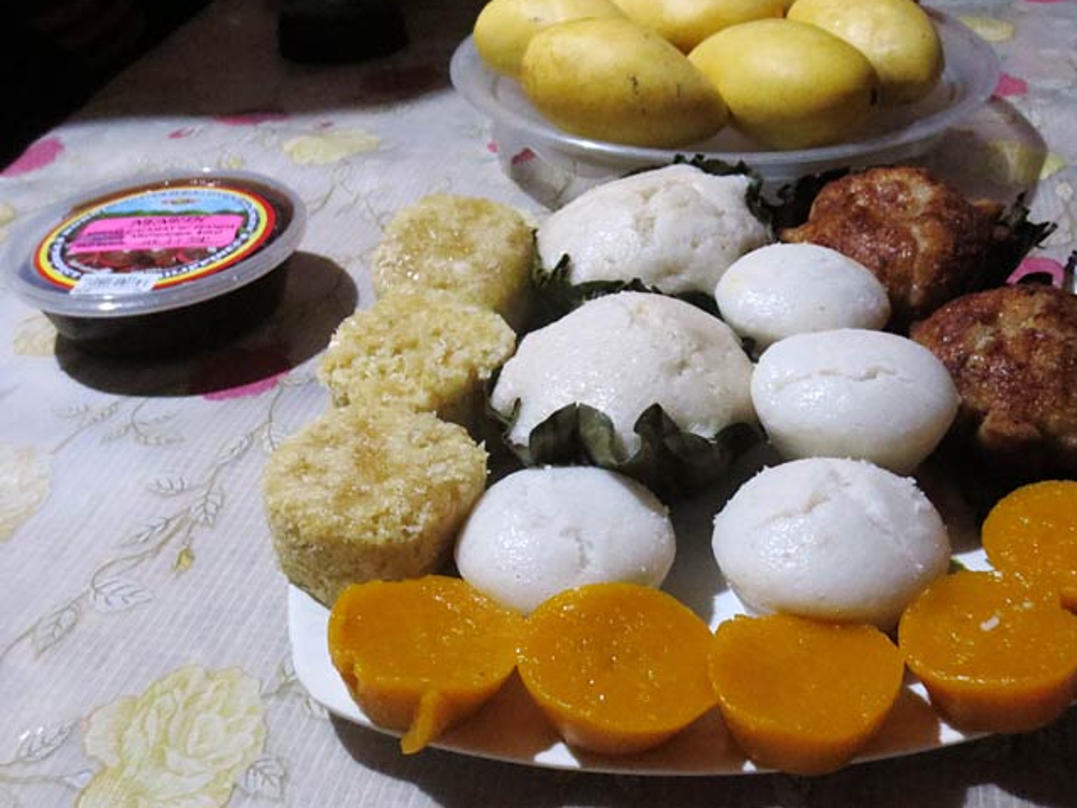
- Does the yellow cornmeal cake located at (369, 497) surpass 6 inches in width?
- no
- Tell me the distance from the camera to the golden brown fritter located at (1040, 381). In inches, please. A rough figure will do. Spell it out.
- twenty inches
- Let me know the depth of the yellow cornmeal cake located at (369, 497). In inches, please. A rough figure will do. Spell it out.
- eighteen inches
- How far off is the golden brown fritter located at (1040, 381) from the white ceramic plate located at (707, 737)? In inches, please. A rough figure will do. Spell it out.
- seven inches
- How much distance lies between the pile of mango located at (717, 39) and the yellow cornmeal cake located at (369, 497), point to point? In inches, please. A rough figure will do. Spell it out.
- thirteen inches
